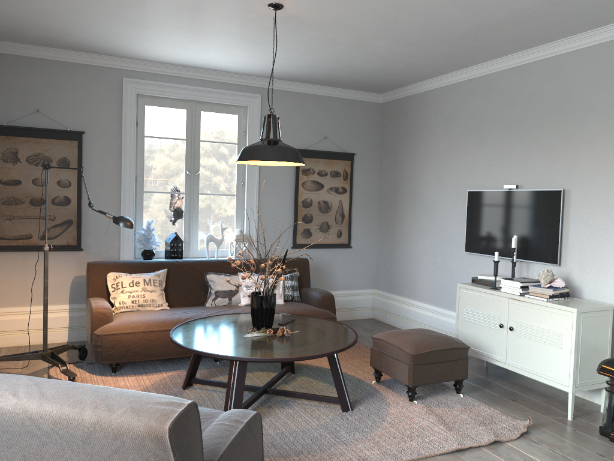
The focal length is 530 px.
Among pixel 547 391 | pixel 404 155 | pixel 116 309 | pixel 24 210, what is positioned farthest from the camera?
pixel 404 155

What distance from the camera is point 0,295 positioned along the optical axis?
4850 millimetres

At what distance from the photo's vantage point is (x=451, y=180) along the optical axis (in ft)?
17.7

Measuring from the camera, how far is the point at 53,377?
3.98m

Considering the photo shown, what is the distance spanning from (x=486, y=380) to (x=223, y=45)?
3583mm

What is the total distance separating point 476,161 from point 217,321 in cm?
286

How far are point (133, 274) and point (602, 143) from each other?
3926 millimetres

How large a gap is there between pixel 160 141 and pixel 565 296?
3.98 meters

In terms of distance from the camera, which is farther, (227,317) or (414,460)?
(227,317)

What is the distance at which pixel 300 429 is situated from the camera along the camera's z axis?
326cm

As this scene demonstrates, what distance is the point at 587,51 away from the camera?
13.2 feet

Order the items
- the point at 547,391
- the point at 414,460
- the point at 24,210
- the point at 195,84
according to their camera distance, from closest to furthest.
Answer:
the point at 414,460
the point at 547,391
the point at 24,210
the point at 195,84

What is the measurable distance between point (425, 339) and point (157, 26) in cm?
314

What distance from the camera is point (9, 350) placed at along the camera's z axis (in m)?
4.74

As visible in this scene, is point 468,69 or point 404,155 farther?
point 404,155

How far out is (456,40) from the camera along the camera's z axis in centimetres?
427

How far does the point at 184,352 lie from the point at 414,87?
371 centimetres

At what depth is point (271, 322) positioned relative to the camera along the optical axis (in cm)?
371

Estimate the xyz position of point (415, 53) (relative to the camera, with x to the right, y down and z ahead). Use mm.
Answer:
(953, -1521, 4654)

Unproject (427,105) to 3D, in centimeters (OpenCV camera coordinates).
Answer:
(130, -131, 575)

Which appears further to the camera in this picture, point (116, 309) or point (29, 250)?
point (29, 250)

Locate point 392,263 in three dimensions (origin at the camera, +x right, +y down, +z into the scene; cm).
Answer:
(101, 43, 631)

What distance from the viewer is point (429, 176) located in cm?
571
